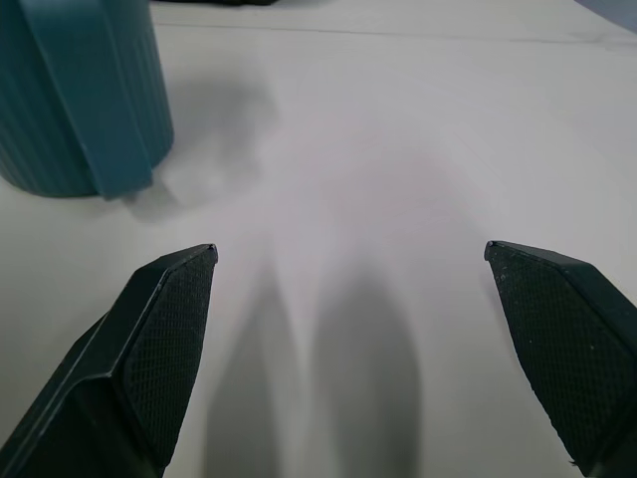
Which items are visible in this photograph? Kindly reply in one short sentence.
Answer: A teal ribbed object, a pale surface, two dark gripper fingers and part of a black item at the top edge are visible.
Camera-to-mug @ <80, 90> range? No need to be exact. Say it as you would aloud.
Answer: eleven centimetres
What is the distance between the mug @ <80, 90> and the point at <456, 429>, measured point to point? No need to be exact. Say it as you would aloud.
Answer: fourteen centimetres
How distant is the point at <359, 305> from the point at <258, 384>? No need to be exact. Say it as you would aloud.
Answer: four centimetres
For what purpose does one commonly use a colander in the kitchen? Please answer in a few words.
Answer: Draining water from food
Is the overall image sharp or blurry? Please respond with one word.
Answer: Blurry
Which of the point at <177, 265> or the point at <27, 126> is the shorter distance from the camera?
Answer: the point at <177, 265>
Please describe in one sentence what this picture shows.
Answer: The picture shows two dark gripper fingers over a pale, slightly reflective surface, with a ribbed teal object that resembles a mug at the upper left.
